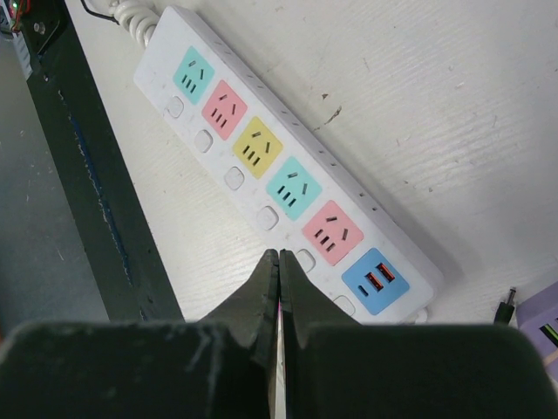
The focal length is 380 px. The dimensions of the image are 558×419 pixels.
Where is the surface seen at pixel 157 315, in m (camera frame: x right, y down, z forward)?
(-0.132, 0.115, 0.408)

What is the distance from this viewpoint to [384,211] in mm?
255

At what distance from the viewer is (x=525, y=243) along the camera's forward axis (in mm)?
219

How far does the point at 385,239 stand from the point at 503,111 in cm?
10.1

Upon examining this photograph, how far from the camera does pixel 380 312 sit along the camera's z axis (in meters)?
0.243

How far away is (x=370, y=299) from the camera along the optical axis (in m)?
0.246

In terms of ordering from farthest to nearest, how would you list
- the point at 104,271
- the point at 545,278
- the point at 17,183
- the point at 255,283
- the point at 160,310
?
the point at 17,183 > the point at 104,271 > the point at 160,310 > the point at 545,278 > the point at 255,283

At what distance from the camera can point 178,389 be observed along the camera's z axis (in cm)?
3.1

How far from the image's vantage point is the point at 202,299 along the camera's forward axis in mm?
366

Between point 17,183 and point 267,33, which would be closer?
point 267,33

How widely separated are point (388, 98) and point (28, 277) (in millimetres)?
566

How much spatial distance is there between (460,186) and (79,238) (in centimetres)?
43.6

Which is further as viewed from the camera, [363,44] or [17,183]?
[17,183]

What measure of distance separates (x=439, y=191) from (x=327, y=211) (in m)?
0.073

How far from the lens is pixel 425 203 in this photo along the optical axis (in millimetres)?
246

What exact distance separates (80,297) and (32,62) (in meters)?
0.303

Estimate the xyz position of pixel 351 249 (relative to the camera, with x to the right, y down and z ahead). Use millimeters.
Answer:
(48, 26, 248)

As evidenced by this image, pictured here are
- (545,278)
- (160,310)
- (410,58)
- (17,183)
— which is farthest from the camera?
(17,183)

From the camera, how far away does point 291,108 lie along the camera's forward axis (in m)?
0.290

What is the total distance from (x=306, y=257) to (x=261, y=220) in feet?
0.147

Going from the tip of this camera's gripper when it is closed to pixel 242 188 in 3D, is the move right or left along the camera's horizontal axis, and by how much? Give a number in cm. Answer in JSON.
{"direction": "left", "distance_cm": 2.8}

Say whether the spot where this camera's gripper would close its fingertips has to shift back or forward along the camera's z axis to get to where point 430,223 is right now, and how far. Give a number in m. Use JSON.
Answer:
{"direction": "forward", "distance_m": 0.096}

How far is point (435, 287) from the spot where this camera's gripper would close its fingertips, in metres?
0.126

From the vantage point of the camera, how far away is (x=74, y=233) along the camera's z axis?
1.559 feet

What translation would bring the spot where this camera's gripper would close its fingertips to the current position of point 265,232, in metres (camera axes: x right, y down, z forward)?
(-0.011, -0.002, 0.133)

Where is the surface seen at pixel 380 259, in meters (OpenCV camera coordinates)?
(0.065, 0.032, 0.239)
